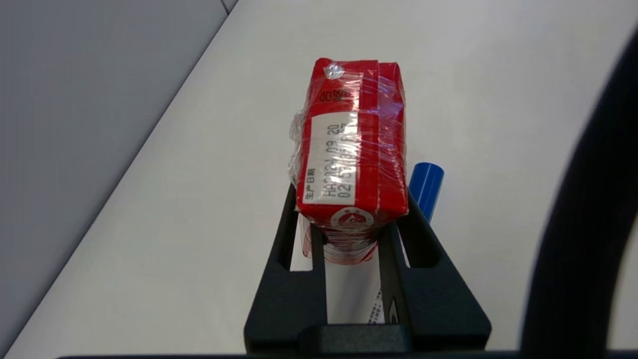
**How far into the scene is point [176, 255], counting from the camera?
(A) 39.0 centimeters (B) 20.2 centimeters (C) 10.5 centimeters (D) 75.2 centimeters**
B

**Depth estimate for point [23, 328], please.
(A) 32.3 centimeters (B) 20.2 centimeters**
B

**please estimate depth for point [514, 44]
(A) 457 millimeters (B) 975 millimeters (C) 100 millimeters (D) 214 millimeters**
D

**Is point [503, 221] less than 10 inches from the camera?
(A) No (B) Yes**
B

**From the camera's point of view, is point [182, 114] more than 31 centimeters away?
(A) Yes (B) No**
B

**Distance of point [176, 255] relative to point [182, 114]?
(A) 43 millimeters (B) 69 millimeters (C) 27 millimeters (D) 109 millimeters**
D

